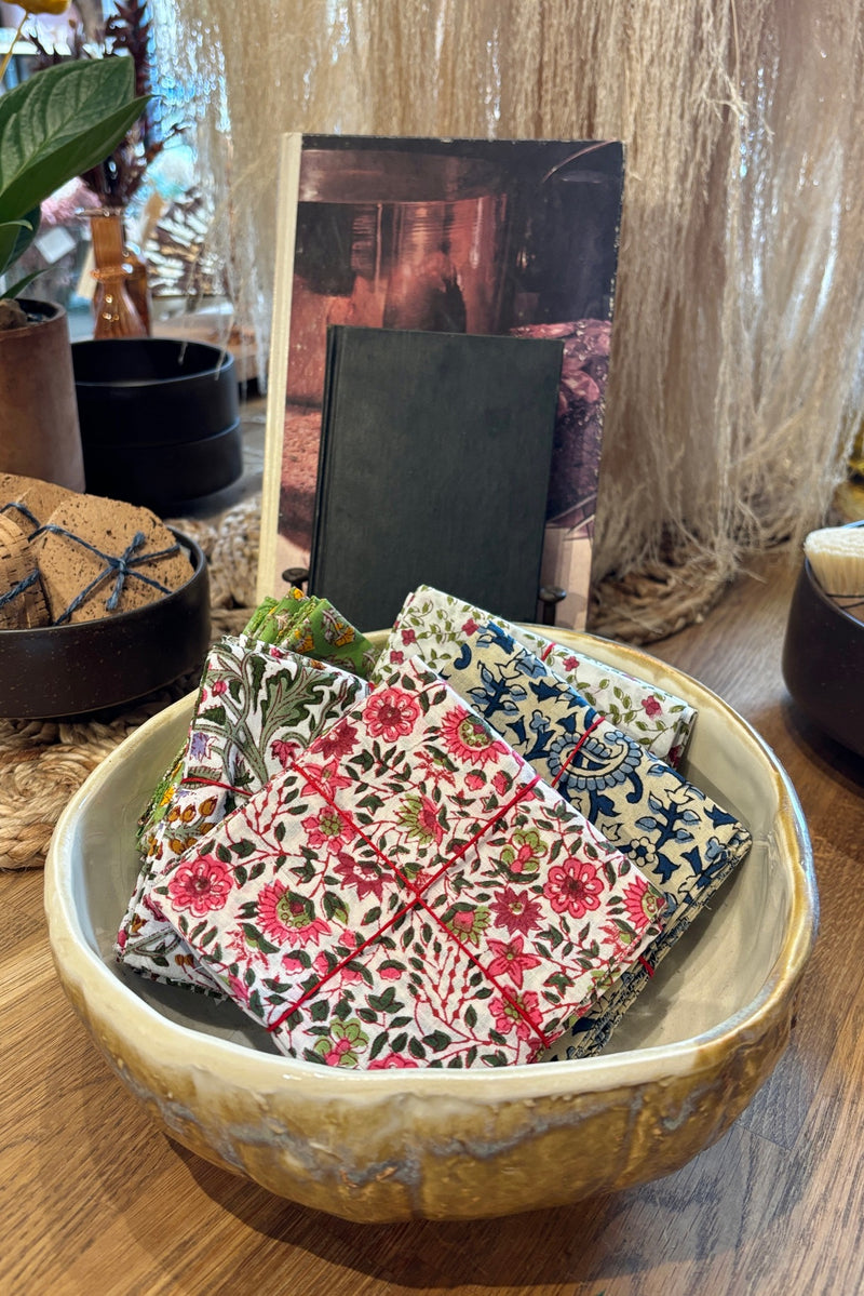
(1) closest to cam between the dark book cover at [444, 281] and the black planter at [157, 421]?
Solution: dark book cover
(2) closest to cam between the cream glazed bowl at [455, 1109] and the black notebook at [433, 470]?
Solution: cream glazed bowl
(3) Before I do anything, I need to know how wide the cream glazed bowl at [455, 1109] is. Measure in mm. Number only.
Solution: 243
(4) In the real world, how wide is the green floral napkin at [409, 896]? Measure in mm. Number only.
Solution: 155
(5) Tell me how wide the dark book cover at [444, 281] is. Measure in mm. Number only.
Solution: 198
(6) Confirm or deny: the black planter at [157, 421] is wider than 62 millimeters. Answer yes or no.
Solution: Yes
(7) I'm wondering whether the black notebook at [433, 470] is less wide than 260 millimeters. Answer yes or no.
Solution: Yes
